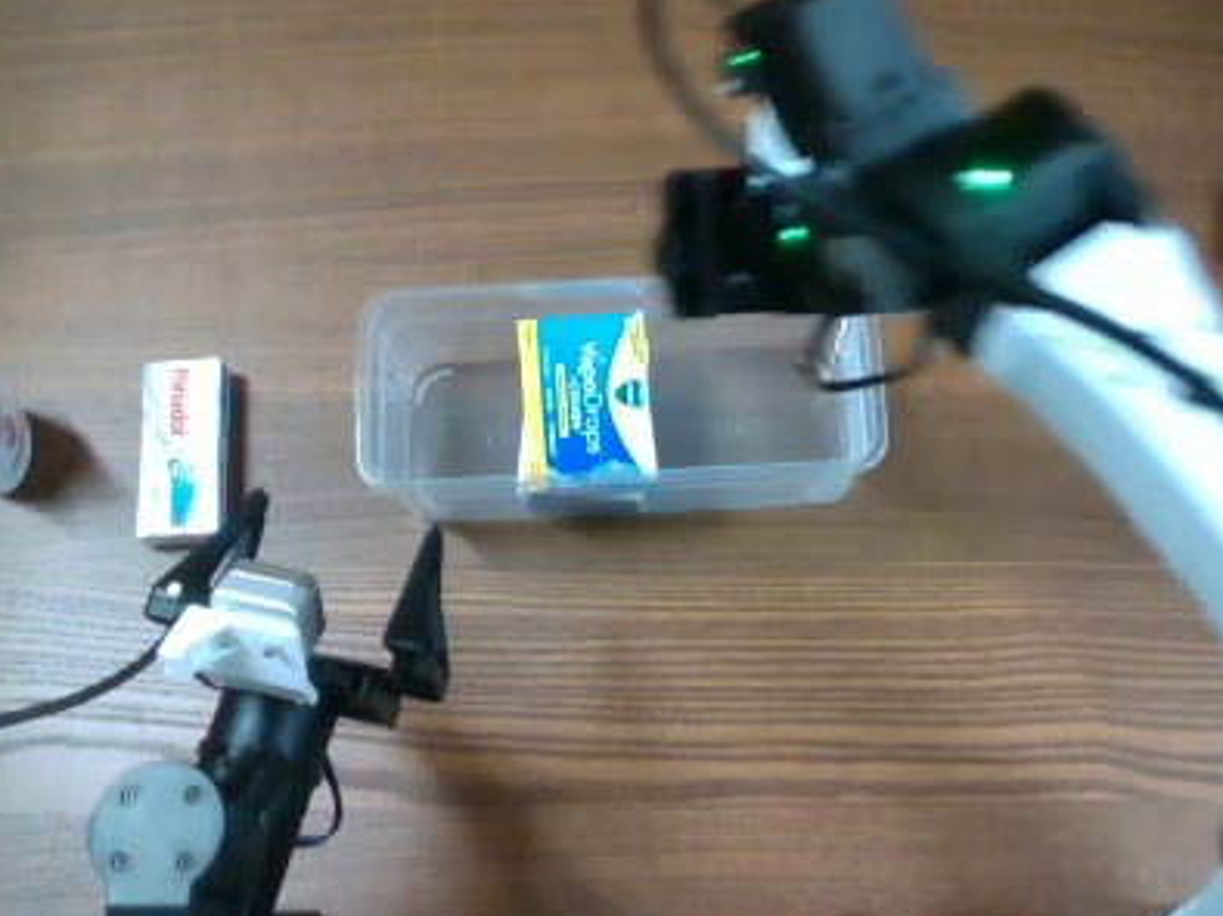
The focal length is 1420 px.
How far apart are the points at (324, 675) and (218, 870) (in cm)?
11.5
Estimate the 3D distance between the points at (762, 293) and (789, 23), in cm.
14.0
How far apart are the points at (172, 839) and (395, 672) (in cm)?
14.4
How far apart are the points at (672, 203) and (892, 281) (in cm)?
18.0
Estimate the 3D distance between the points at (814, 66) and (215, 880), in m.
0.41
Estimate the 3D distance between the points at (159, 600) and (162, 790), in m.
0.13
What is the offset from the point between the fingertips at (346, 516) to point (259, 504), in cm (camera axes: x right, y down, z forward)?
-4.8, -0.6, 0.6
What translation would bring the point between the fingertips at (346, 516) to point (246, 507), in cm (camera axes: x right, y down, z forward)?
-5.0, -0.5, -0.9
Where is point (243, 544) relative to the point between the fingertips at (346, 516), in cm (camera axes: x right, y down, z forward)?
-5.5, 1.5, 0.2
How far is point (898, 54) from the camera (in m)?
0.50
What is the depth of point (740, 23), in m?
0.53
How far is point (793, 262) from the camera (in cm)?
60.2
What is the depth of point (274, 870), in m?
0.67
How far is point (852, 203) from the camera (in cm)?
54.1
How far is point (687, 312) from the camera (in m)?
0.64
